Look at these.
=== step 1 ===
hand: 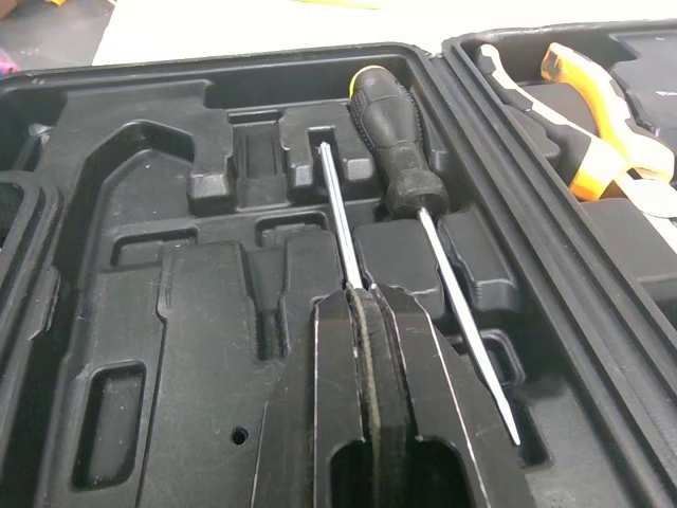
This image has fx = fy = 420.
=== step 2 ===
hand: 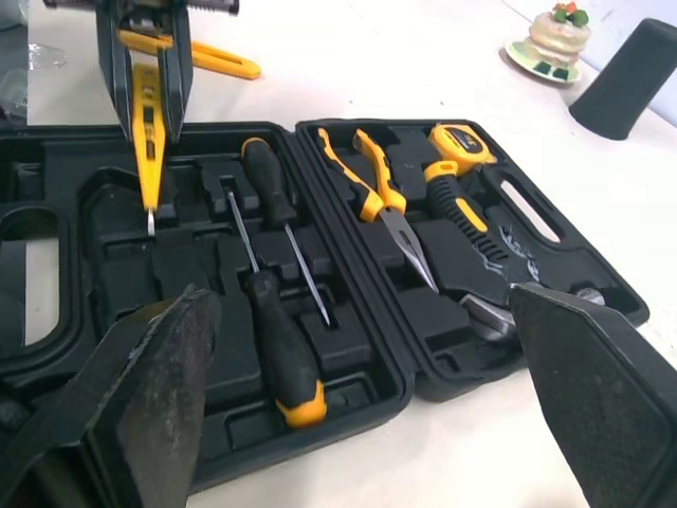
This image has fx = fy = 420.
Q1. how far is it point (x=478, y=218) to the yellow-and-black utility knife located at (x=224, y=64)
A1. around 0.279 m

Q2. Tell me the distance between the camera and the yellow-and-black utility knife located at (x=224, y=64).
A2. around 0.396 m

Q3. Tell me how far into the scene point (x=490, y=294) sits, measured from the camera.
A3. around 0.257 m

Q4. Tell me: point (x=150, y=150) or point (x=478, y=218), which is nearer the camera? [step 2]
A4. point (x=150, y=150)

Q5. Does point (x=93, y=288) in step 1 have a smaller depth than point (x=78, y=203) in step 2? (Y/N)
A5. Y

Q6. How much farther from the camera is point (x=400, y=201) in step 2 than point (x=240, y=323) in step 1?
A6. 0.179 m

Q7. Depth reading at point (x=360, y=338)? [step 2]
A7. around 0.220 m

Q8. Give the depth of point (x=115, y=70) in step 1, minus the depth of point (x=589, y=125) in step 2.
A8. -0.343 m

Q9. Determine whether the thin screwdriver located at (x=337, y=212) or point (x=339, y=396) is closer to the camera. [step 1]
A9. point (x=339, y=396)

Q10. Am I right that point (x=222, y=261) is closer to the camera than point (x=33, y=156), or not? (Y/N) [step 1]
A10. Y

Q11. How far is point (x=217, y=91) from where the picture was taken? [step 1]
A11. around 0.184 m

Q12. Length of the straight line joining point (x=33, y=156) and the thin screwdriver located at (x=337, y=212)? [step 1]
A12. around 0.132 m

